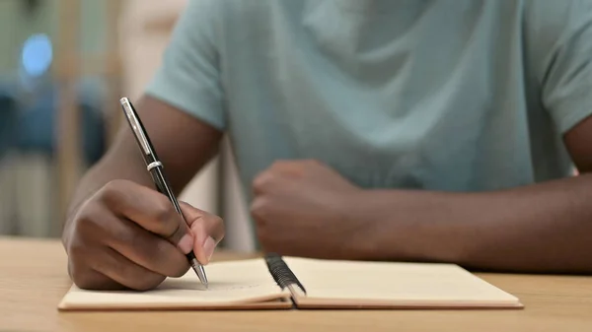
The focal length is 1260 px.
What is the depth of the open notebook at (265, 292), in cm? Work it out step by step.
Edge pixels: (63, 295), (513, 295)
Actual size ≈ 24.7 cm
Size in pixels = 513 − 63 = 450 px
Distance from the camera = focal length × actual size / size in pixels = 1260 × 24.7 / 450 = 69.2 cm
